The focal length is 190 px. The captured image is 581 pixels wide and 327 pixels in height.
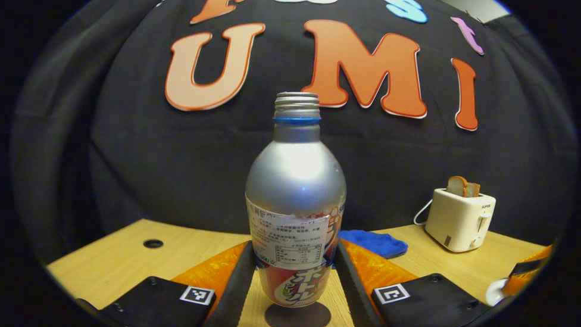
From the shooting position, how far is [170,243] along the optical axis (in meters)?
0.363

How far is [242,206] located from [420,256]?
498 millimetres

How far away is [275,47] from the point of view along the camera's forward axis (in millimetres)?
433

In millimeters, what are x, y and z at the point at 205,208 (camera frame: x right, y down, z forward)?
(-237, 143, 484)

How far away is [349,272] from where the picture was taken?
92mm

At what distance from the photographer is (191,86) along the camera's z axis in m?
0.421

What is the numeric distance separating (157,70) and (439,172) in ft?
3.283

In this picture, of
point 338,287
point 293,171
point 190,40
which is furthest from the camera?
point 190,40

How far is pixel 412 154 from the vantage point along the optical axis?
487 mm

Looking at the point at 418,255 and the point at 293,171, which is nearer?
the point at 293,171

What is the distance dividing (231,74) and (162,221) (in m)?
0.531

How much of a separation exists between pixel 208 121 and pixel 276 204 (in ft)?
1.388

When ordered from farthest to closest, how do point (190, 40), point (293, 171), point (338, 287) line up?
point (190, 40) > point (338, 287) > point (293, 171)

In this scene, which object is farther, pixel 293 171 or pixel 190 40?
pixel 190 40

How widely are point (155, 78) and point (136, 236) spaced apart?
0.523 m

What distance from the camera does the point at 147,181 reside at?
0.464 m

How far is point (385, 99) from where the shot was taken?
450 millimetres

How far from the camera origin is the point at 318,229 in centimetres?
9.6

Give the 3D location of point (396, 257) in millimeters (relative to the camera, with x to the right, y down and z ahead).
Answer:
(255, 259, 355)

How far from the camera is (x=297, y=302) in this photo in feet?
0.394

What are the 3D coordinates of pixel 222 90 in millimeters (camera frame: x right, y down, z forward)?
(-172, -209, 426)

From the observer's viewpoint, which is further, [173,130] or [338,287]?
[173,130]

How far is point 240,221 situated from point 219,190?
4.53 inches
